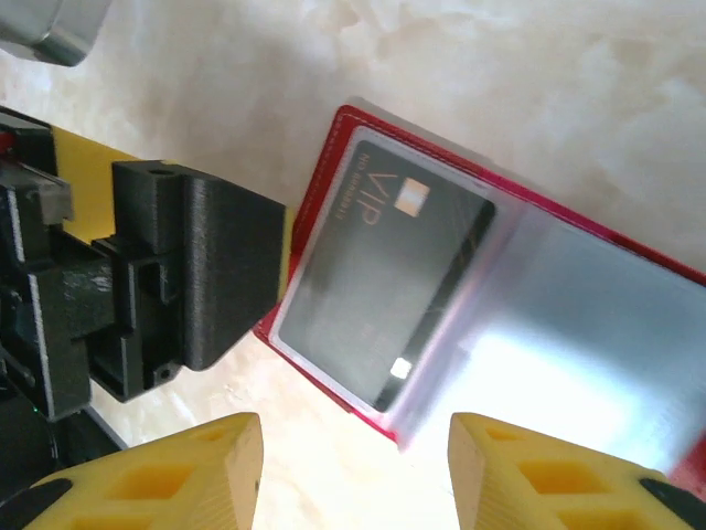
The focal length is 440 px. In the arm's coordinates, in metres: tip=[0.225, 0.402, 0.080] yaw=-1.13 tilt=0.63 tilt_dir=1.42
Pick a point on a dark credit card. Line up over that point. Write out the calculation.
Dark credit card: pixel (386, 276)
Spot straight below the gripper: (457, 349)
Offset right in the image: about -0.028 m
Offset up in the image: about 0.024 m
Image right, in the arm's axes = (cos(yaw), sin(yaw)) = (cos(-1.13), sin(-1.13)) = (0.427, -0.904)
Image up, in the arm's axes = (-sin(yaw), cos(yaw)) = (0.904, 0.427)
Move = offset right * image right + offset up * image up = -0.028 * (0.427, -0.904) + 0.024 * (0.904, 0.427) = (0.010, 0.036) m
Target = tip + move = (0.225, 0.402) + (0.010, 0.036) = (0.235, 0.438) m
Length of the move = sqrt(0.010^2 + 0.036^2) = 0.037 m
Lined up already (within 0.02 m)? 0.037 >= 0.02, so no
